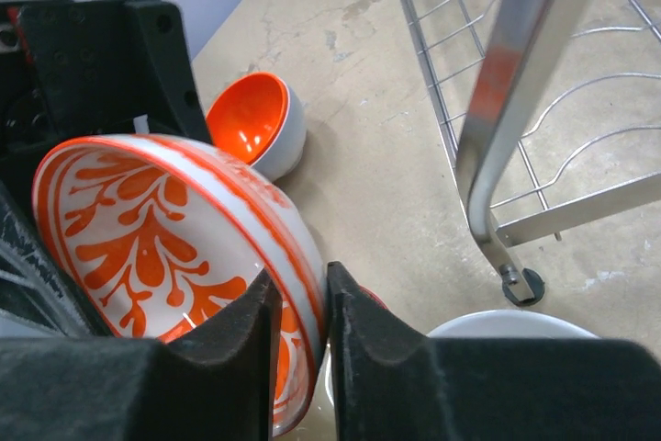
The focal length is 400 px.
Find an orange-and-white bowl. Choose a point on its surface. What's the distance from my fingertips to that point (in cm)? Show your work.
Where the fingertips would meet: pixel (304, 267), depth ≈ 15.0 cm
Orange-and-white bowl: pixel (167, 224), depth ≈ 16.0 cm
Forward = object depth - fingertip depth = 16.0 - 15.0 = 1.0 cm
Right of the fingertips ≈ -5.5 cm
Down from the fingertips ≈ -1.6 cm
Distance = √(forward² + right² + down²) = √(1.0² + (-5.5)² + (-1.6)²) = 5.8 cm
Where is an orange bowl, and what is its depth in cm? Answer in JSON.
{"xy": [248, 112], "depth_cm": 42.5}
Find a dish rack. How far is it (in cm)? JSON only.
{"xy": [510, 96], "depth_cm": 9.9}
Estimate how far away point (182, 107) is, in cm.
17.6
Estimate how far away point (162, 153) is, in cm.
10.2
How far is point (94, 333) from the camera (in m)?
0.130
